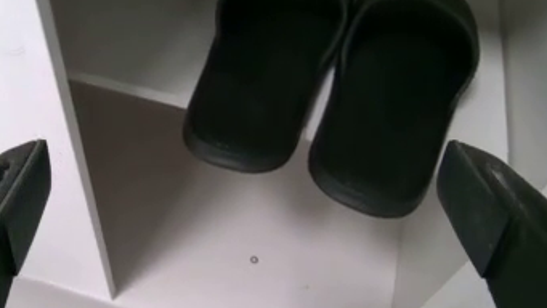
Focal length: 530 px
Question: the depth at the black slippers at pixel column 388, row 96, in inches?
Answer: 11.8

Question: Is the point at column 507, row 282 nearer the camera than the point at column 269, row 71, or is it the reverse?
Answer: point at column 507, row 282

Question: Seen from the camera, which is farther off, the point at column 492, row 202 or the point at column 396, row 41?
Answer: point at column 396, row 41

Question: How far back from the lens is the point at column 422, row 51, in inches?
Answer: 12.4

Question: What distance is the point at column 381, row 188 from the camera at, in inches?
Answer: 10.9

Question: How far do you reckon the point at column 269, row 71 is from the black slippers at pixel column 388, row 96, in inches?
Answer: 2.7

